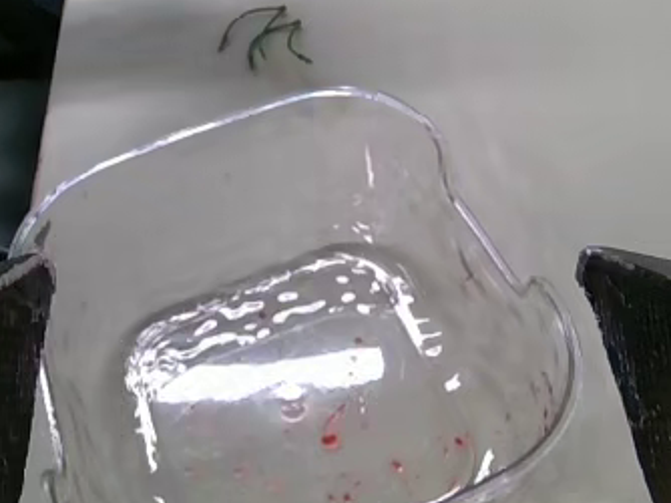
The surface at column 436, row 51 sits 0.39 metres from the camera.
The straight-line distance between the surface at column 657, row 421 and the surface at column 402, row 463 is 0.20 metres.
Seen from the camera, the surface at column 205, row 47 lies at a depth of 0.42 metres.
The surface at column 436, row 51 lies at a distance from the surface at column 221, row 97 of about 0.11 metres.
Taking depth into account, the surface at column 205, row 47 and the surface at column 442, row 341 are 0.21 metres apart.
The surface at column 221, row 97 has a depth from the camera of 0.39 metres.
The camera's distance to the surface at column 402, row 463 is greater than its distance to the surface at column 657, row 421 by 0.19 metres.
